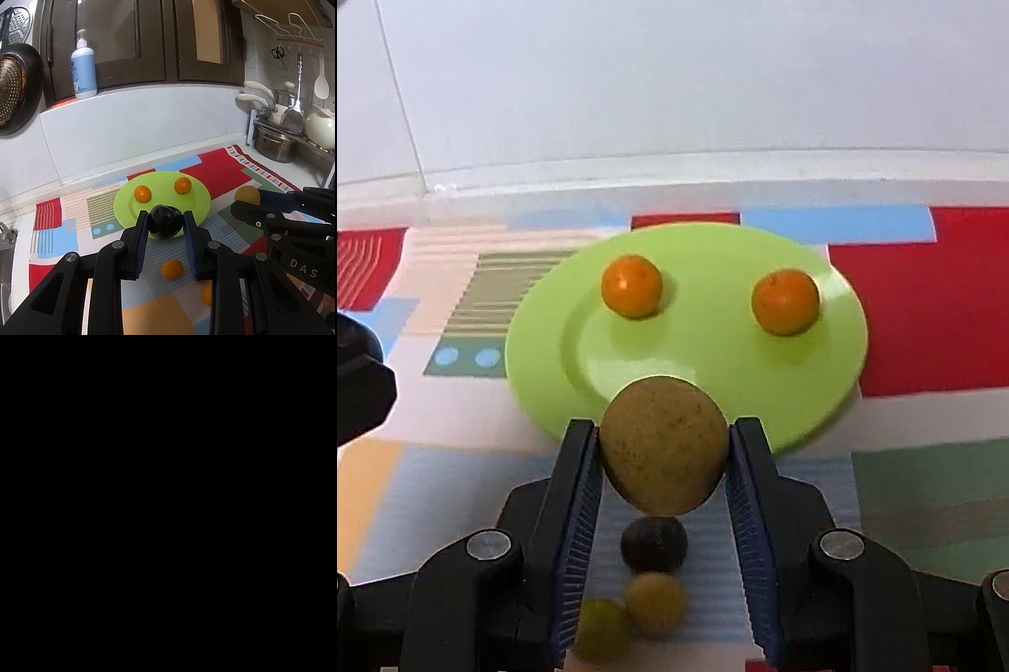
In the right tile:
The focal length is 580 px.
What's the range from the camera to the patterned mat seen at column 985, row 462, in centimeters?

Its depth is about 26.4 centimeters.

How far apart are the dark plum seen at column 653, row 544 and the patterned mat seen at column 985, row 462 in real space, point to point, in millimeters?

Approximately 180 millimeters.

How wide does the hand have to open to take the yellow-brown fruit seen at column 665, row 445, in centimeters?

2.7 centimeters, roughly.

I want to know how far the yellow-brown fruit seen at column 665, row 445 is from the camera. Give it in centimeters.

It's about 10.6 centimeters away.

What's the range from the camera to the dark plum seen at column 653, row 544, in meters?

Approximately 0.231 meters.

